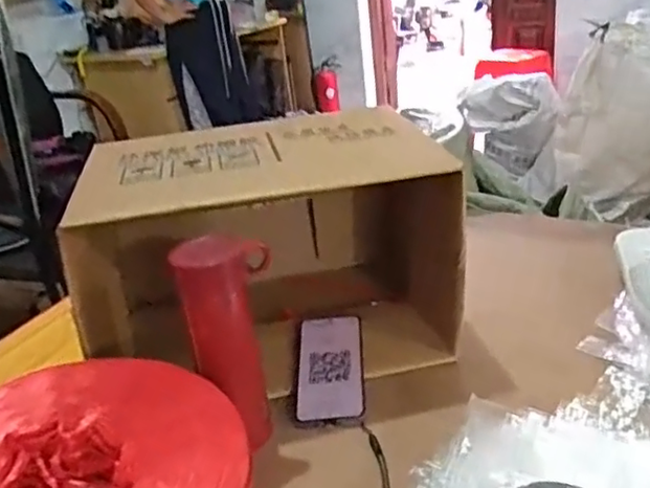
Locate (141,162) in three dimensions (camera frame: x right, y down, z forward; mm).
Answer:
(-219, -97, 812)

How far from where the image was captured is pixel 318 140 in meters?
0.824

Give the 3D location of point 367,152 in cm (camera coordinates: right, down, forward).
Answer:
(5.1, -10.9, 79.0)

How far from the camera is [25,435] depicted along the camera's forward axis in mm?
560

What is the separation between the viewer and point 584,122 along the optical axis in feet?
8.579

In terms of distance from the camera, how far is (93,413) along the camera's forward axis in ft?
1.920

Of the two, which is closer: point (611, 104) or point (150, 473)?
point (150, 473)

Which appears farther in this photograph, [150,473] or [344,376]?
[344,376]

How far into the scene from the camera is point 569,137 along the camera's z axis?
8.773 ft

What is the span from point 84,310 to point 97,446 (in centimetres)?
17.4

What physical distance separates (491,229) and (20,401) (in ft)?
2.829

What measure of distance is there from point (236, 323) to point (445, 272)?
10.26 inches

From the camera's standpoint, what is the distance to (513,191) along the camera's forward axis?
62.83 inches

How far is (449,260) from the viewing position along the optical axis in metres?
0.771

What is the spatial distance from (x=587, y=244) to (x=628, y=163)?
5.455 feet

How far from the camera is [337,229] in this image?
3.351ft

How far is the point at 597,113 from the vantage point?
2.580 meters

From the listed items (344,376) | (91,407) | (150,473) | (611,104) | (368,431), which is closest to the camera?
(150,473)

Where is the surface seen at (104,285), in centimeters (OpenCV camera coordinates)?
(-23.8, 4.5, 73.1)

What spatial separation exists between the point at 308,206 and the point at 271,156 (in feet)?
0.725

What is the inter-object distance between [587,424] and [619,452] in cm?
4.3

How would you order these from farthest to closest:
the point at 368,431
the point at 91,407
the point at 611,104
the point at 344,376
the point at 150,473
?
the point at 611,104 > the point at 344,376 > the point at 368,431 > the point at 91,407 > the point at 150,473

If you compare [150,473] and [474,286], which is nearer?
[150,473]
